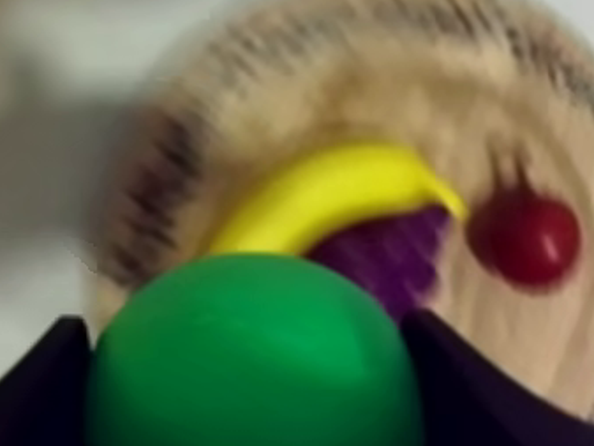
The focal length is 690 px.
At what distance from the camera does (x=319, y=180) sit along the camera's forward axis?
30.1 centimetres

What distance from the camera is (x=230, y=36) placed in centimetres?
30.7

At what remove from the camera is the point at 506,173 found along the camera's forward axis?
350 millimetres

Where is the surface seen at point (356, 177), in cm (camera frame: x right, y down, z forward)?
(2.7, -2.0, 30.5)

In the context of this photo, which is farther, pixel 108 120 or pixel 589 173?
pixel 589 173

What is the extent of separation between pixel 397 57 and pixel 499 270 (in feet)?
0.390

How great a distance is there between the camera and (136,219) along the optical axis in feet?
1.021

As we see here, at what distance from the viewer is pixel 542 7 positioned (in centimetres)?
33.8

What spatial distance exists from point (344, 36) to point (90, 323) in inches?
7.22

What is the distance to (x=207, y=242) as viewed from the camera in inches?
12.38

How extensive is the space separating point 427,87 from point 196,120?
116 mm

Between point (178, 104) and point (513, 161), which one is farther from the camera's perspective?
point (513, 161)

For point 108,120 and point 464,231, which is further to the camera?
point 464,231

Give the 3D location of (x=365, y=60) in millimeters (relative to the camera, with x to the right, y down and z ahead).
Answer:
(34, -78, 324)

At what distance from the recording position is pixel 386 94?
0.330m

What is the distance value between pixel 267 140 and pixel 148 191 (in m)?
0.060

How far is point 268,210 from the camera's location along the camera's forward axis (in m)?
0.297
